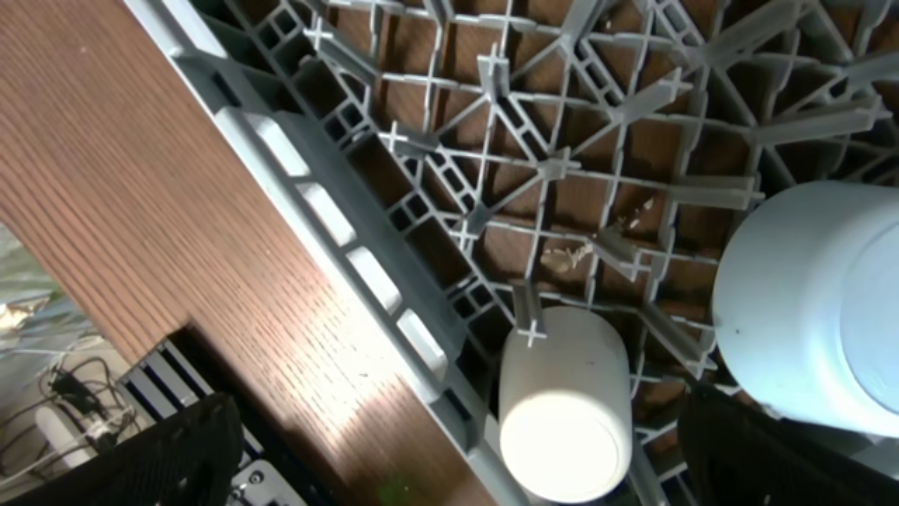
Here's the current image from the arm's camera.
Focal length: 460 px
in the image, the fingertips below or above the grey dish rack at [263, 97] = below
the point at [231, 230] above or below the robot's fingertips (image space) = above
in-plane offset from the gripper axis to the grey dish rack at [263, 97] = 10.2 centimetres left, 4.0 centimetres up
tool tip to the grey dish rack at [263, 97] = 21.6 centimetres
